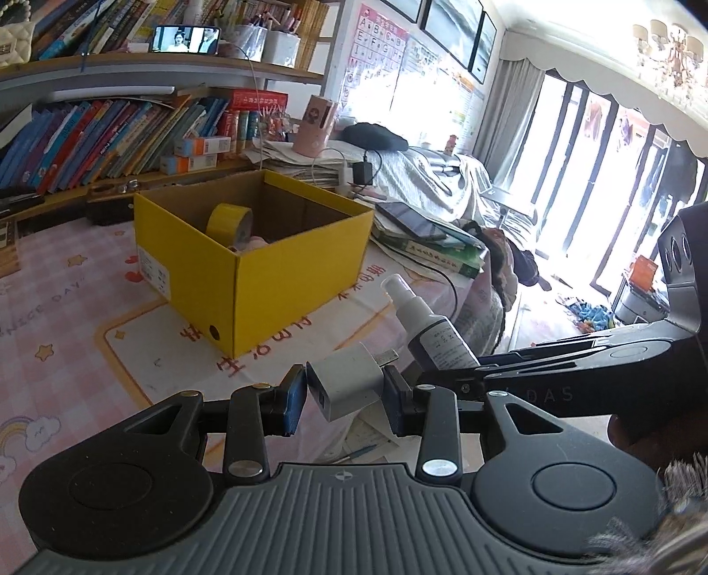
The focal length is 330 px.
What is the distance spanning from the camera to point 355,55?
4.172 ft

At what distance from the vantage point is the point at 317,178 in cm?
79.4

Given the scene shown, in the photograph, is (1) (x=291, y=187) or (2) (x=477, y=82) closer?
(1) (x=291, y=187)

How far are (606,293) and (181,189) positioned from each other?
4.25 m

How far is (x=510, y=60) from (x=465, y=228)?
319.4 cm

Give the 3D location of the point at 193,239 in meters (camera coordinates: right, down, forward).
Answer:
(-0.140, -0.051, 0.287)

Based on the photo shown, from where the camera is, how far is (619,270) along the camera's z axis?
2.86 metres

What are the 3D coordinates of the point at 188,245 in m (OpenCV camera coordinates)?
(-0.149, -0.048, 0.295)

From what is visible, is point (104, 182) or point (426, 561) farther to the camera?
point (104, 182)

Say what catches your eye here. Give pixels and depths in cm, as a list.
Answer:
- white plug adapter [348, 383]: 13.4 cm

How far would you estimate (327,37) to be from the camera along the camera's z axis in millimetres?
793

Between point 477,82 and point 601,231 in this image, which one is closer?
point 477,82

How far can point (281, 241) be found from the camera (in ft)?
0.97

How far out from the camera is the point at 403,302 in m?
0.22

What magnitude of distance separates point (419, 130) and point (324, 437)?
7.460 feet

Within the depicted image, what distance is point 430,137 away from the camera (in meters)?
2.29

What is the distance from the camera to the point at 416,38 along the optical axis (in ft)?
4.95

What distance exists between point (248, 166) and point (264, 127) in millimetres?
126
